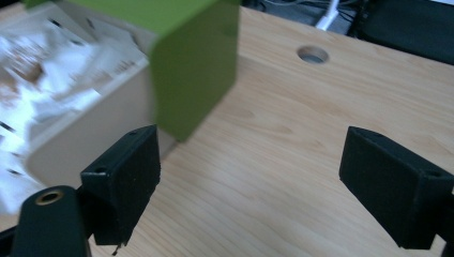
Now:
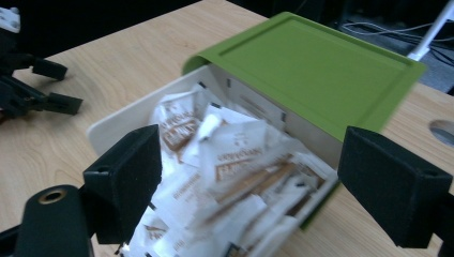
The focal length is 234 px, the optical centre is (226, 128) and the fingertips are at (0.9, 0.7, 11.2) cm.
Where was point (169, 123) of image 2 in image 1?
[13, 52]
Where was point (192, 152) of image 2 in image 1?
[47, 79]
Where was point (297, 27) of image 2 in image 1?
out of view
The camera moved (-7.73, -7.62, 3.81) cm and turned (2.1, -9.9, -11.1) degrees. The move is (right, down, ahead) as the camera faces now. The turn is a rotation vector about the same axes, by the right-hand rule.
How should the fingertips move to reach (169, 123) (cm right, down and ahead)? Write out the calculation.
In image 1: (13, 52)
Lens distortion: small
Without the rotation = (13, 52) rotated by (-2.1, 9.9, 11.1) degrees = (94, 39)
Shift in y = 39 - 123 = -84 px
Pixels from centre = 39 - 128 = -89 px
Depth = (focal length * move down - pixels from centre * move ahead) / shift = (234 * (-7.62) - (-89) * 3.81) / (-84) = (-1783.08 - (-339.09)) / (-84) = -1443.99 / (-84) = 17.2 cm
Right of the camera = (x - centre x) * depth / focal length = (169 - 226) * 17.2 / 234 = -4.2 cm
Down from the camera = (y - centre y) * depth / focal length = (123 - 128) * 17.2 / 234 = -0.4 cm
Offset = (right, down, depth) - fingertips = (-4.2, -0.4, 17.2) - (0.9, 0.7, 11.2) = (-5.1, -1.1, 6.0) cm
Between the fingers? no
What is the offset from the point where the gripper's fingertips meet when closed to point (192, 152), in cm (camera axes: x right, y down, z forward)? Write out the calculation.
In image 1: (47, 79)
Lens distortion: small
Without the rotation = (47, 79) rotated by (-2.1, 9.9, 11.1) degrees = (115, 66)
Shift in y = 66 - 152 = -86 px
Pixels from centre = 66 - 128 = -62 px
Depth = (focal length * move down - pixels from centre * move ahead) / shift = (234 * (-7.62) - (-62) * 3.81) / (-86) = (-1783.08 - (-236.22)) / (-86) = -1546.86 / (-86) = 18.0 cm
Right of the camera = (x - centre x) * depth / focal length = (192 - 226) * 18.0 / 234 = -2.6 cm
Down from the camera = (y - centre y) * depth / focal length = (152 - 128) * 18.0 / 234 = 1.8 cm
Offset = (right, down, depth) - fingertips = (-2.6, 1.8, 18.0) - (0.9, 0.7, 11.2) = (-3.5, 1.1, 6.8) cm
Between the fingers? no
